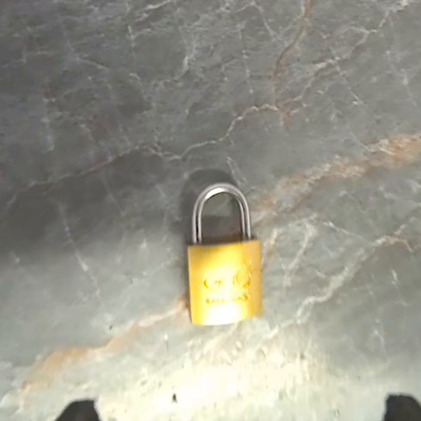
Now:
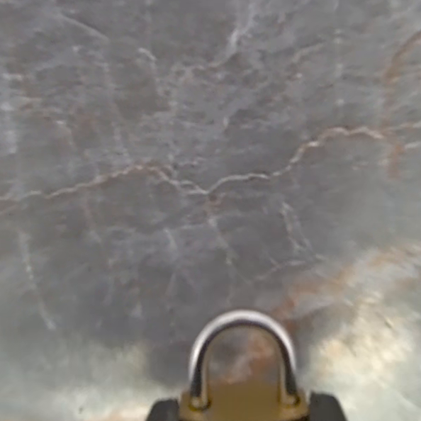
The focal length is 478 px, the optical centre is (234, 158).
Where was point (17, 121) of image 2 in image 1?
[53, 128]
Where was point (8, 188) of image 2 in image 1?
[49, 174]
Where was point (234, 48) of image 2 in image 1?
[187, 67]
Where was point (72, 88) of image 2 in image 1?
[89, 103]
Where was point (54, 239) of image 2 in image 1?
[84, 204]
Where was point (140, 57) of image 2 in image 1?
[131, 78]
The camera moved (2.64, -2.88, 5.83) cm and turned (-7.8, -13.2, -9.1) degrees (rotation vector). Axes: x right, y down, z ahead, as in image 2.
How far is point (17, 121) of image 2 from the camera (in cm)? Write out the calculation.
In image 1: (53, 128)
Lens distortion: small
With the camera's turn undone = (53, 128) rotated by (7.8, 13.2, 9.1) degrees = (180, 46)
Parallax in x = 180 − 17 = 163 px
Pixels from centre = 180 − 234 = -54 px
Depth = (focal length × move right − pixels from centre × move ahead) / parallax = (478 × 2.64 − (-54) × 5.83) / 163 = (1261.92 − (-314.82)) / 163 = 1576.74 / 163 = 9.7 cm
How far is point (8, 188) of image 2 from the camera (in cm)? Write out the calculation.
In image 1: (49, 174)
Lens distortion: small
With the camera's turn undone = (49, 174) rotated by (7.8, 13.2, 9.1) degrees = (171, 90)
Parallax in x = 171 − 8 = 163 px
Pixels from centre = 171 − 234 = -63 px
Depth = (focal length × move right − pixels from centre × move ahead) / parallax = (478 × 2.64 − (-63) × 5.83) / 163 = (1261.92 − (-367.29)) / 163 = 1629.21 / 163 = 10.0 cm
